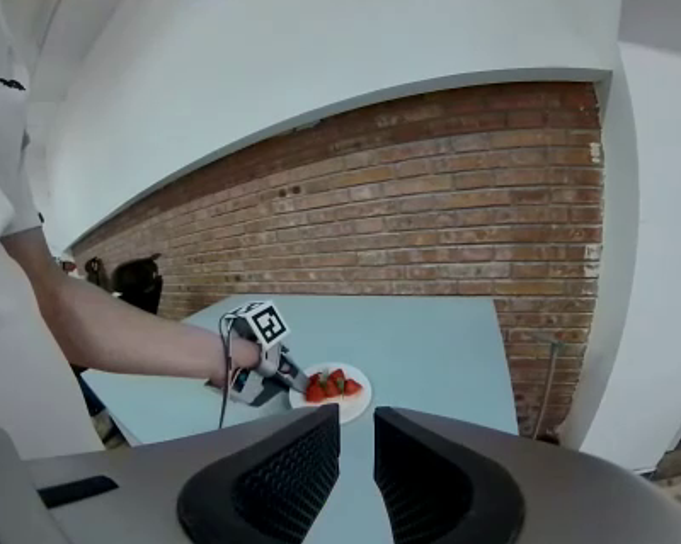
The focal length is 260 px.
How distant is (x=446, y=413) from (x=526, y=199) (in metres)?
0.66

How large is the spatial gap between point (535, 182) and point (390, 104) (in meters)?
0.51

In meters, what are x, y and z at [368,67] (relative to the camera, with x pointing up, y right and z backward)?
(0.585, 0.072, -0.623)

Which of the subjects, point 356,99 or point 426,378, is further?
point 356,99

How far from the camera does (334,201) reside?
36.57 inches

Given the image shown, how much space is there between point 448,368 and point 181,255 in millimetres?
1551

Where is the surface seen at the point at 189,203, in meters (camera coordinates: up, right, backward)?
(0.374, -0.817, -1.281)

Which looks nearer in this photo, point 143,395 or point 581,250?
point 143,395

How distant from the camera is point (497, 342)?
52.7 cm

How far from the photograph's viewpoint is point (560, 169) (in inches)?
22.79

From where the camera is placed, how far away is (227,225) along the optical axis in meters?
1.20

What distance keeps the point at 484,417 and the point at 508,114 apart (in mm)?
792

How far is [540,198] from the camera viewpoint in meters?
0.63

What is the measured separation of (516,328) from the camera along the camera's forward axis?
753mm

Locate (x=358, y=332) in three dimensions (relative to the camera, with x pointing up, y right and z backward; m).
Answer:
(-0.169, 0.049, -0.706)

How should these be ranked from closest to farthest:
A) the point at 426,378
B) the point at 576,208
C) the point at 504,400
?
1. the point at 504,400
2. the point at 426,378
3. the point at 576,208

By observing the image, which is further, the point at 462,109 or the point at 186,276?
the point at 186,276

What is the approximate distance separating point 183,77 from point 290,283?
1.07 metres

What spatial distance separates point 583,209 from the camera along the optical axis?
57.5 cm

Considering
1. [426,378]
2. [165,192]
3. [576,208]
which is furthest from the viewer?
[165,192]

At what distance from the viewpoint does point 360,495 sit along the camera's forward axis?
0.869 ft

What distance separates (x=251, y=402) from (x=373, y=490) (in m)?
0.22

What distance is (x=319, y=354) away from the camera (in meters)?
0.62
